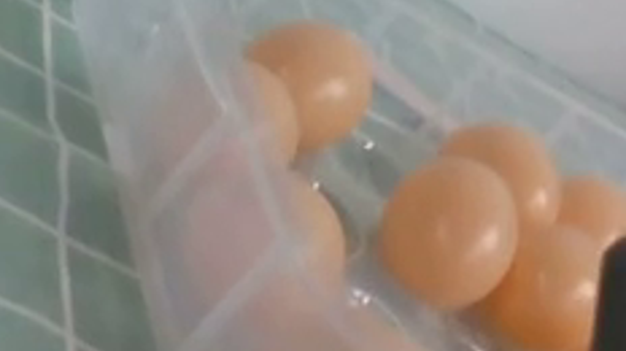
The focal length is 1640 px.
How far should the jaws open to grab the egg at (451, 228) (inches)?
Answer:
Around 1.7 in, I'd say.
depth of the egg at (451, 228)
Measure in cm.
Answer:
Close to 49.5 cm.
